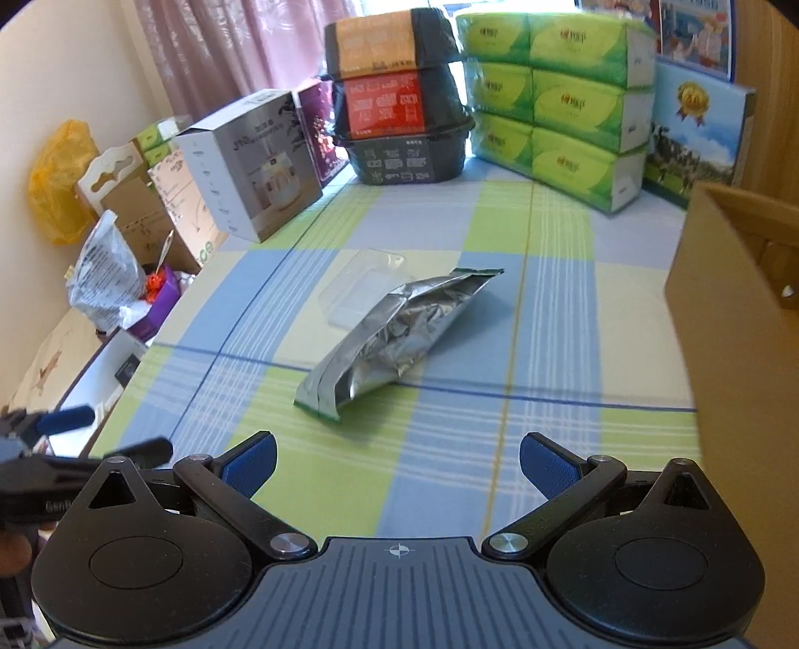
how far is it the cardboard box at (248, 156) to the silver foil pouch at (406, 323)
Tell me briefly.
Somewhere around 324 millimeters.

